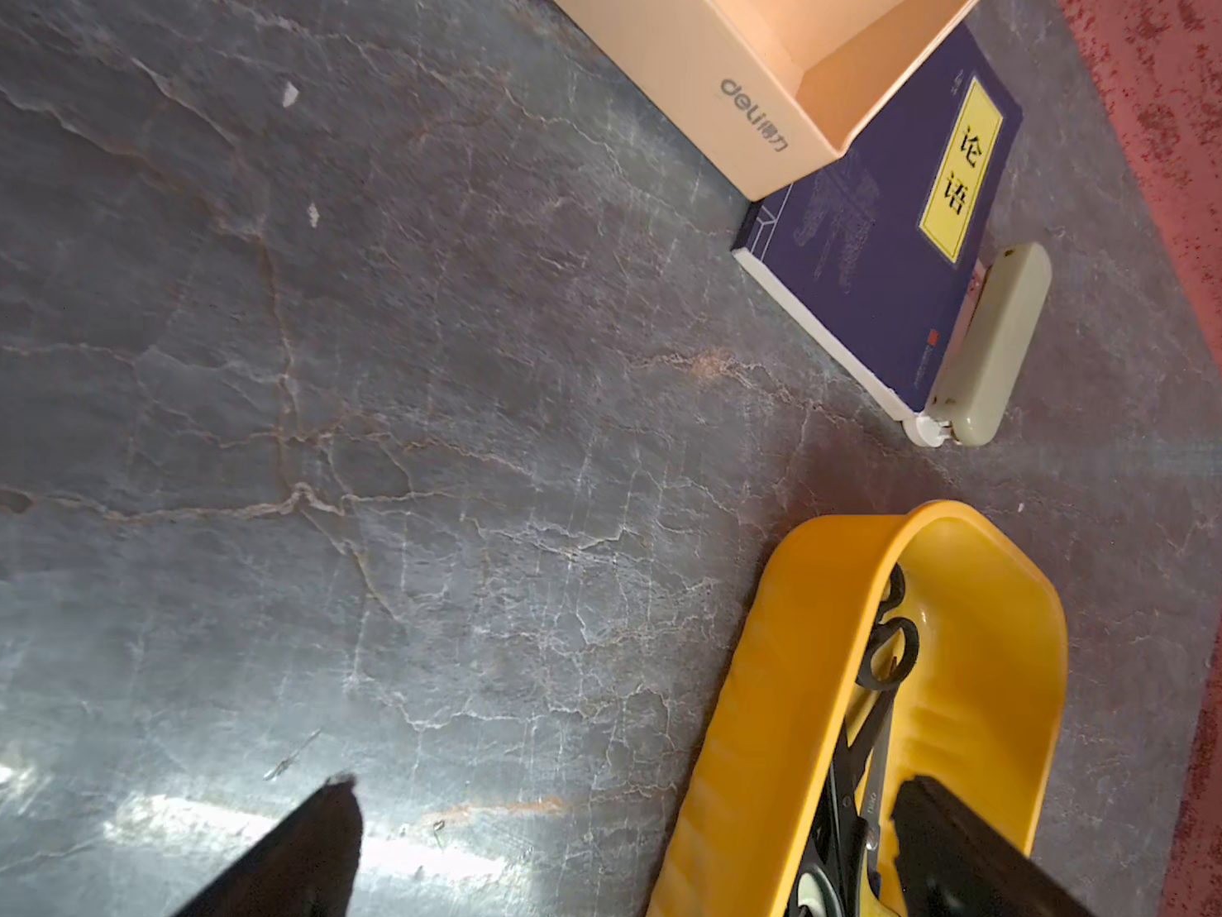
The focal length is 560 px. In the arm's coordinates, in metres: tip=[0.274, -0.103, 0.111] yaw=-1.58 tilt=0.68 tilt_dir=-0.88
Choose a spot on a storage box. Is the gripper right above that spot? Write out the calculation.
Storage box: at (745, 91)
Spot straight below the gripper: (460, 643)
Offset right in the image ≈ 0.086 m
Offset up in the image ≈ 0.171 m
Image right, in the arm's axes = (cos(yaw), sin(yaw)) = (cos(-1.58), sin(-1.58)) = (-0.009, -1.000)
Image up, in the arm's axes = (-sin(yaw), cos(yaw)) = (1.000, -0.009)
Move = offset right × image right + offset up × image up = 0.086 × (-0.009, -1.000) + 0.171 × (1.000, -0.009) = (0.170, -0.088) m
Goal = tip + move = (0.274, -0.103) + (0.170, -0.088) = (0.444, -0.191) m
Distance to move = √(0.170² + (-0.088)²) = 0.191 m
Lined up (within 0.02 m)? 0.191 ≥ 0.02, so no
